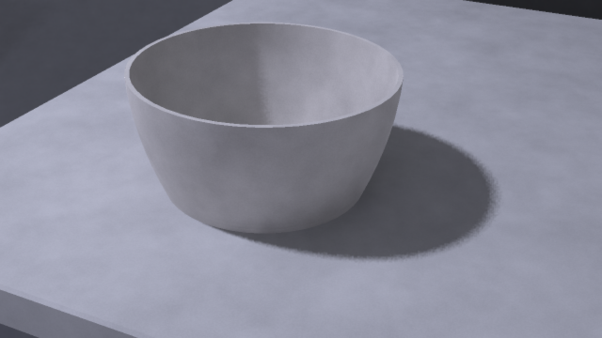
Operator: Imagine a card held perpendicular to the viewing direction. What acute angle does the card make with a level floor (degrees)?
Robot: 61 deg
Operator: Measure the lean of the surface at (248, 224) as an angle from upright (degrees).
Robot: 21 deg
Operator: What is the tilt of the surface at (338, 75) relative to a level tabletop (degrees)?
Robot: 79 deg
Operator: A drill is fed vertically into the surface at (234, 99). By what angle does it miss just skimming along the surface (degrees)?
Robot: 17 deg
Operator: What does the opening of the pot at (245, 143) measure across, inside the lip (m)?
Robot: 0.168 m
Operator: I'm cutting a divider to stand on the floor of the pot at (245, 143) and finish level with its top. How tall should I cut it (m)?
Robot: 0.079 m
